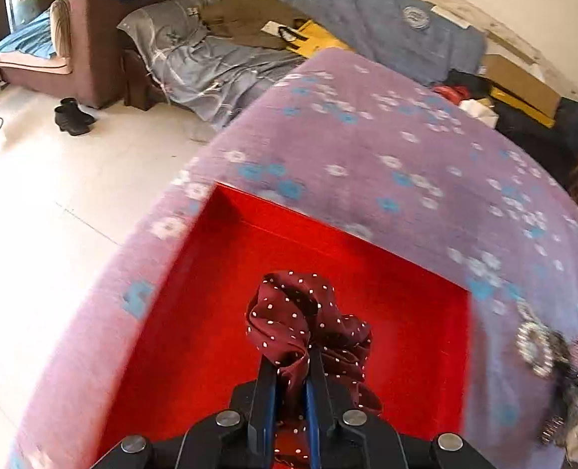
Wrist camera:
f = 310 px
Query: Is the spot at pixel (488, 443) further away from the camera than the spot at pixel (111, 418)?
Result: yes
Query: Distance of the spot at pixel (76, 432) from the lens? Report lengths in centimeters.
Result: ~13.4cm
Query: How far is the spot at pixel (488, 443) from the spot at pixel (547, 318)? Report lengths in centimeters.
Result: ~20.8cm
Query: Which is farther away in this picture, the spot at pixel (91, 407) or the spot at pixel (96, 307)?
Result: the spot at pixel (96, 307)
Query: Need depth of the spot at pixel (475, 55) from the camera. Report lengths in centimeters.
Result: ~108.3cm
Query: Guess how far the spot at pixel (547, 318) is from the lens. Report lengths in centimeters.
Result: ~29.1cm
